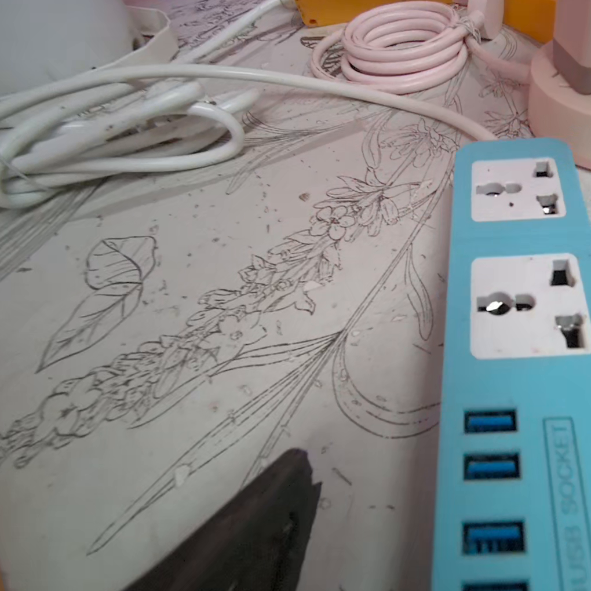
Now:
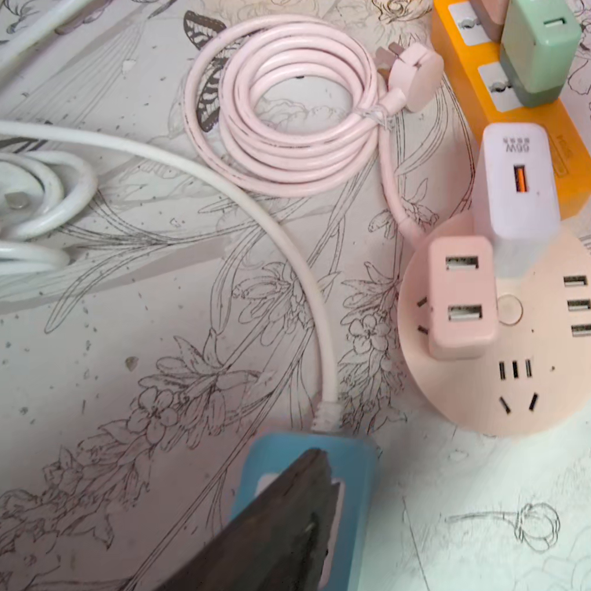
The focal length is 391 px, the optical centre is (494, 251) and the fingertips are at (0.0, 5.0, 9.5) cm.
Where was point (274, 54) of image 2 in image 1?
[376, 21]
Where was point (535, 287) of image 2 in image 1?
out of view
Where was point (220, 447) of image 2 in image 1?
[400, 231]
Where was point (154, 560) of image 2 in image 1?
[361, 314]
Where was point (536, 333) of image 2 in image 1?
out of view
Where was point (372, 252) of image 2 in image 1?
[488, 106]
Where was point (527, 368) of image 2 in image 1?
out of view
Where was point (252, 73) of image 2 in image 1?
[363, 33]
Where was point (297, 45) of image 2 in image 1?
[391, 17]
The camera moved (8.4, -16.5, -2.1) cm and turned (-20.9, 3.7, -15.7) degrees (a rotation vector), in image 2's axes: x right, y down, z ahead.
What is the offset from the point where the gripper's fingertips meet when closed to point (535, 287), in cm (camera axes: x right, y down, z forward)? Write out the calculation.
Same point in image 1: out of view, so can't triangulate
Depth by eye ≈ 19.6 cm
Right of the camera = (x - centre x) * depth / focal length = (535 - 494) * 19.6 / 391 = 2.1 cm
Down from the camera = (y - centre y) * depth / focal length = (287 - 251) * 19.6 / 391 = 1.8 cm
Offset = (right, down, depth) - fingertips = (2.1, 1.8, 19.6) - (0.0, 5.0, 9.5) = (2.1, -3.2, 10.1) cm
Between the fingers? no
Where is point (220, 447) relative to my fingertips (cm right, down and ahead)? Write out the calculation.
Same point in image 1: (400, 231)
Lens distortion: small
Without the rotation = (400, 231) rotated by (20.9, -3.7, 15.7) degrees = (393, 45)
Shift in y = 45 - 447 = -402 px
Pixels from centre = 45 - 251 = -206 px
Depth = (focal length * move down - pixels from centre * move ahead) / shift = (391 * (-16.5) - (-206) * (-2.1)) / (-402) = (-6451.5 - 432.6) / (-402) = -6884.1 / (-402) = 17.1 cm
Right of the camera ≈ -12.0 cm
Down from the camera ≈ 8.1 cm
Offset = (right, down, depth) - fingertips = (-12.0, 8.1, 17.1) - (0.0, 5.0, 9.5) = (-12.0, 3.1, 7.6) cm
Between the fingers? no
